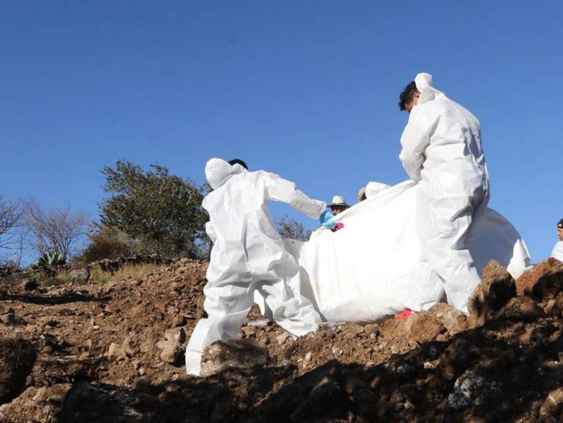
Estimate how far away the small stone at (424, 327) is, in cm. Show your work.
Edges: (405, 327), (444, 327)
True size ≈ 26.0 cm
Apparent size = 444 - 405 = 39 px
Focal length ≈ 770 px
Depth = focal length * true size / apparent size = 770 * 26.0 / 39 = 513.3 cm
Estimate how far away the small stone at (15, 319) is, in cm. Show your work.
Edges: (3, 321), (25, 321)
True size ≈ 24.1 cm
Apparent size = 25 - 3 = 22 px
Depth = focal length * true size / apparent size = 770 * 24.1 / 22 = 843.5 cm
